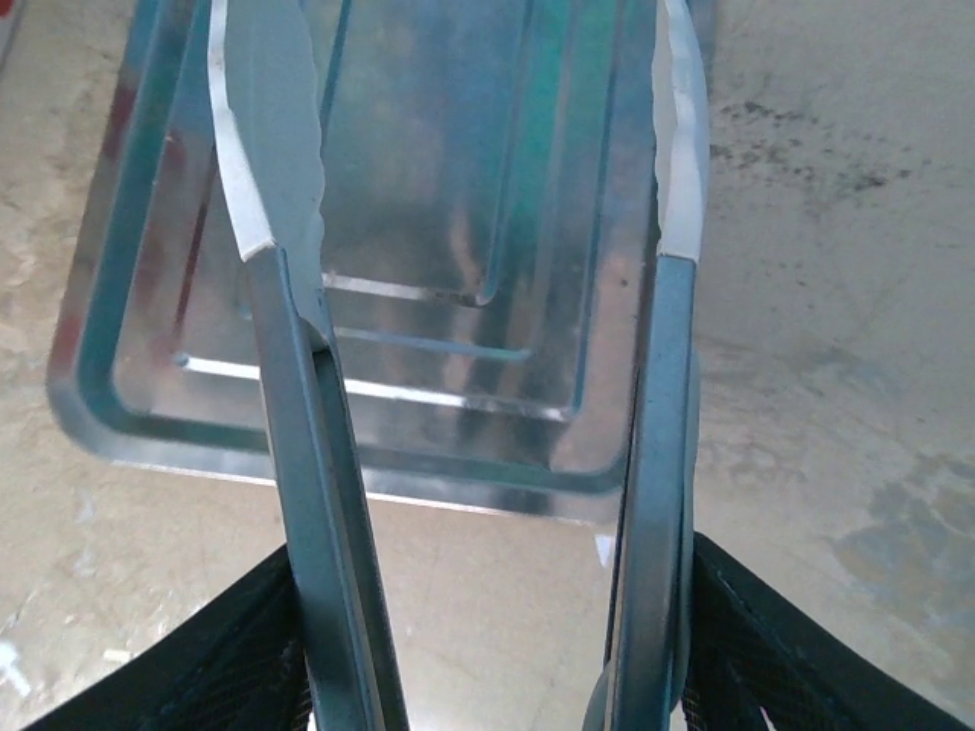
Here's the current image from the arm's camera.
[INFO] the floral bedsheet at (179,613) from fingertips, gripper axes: No floral bedsheet visible
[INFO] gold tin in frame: NO
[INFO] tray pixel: (427,198)
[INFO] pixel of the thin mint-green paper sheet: Not in view
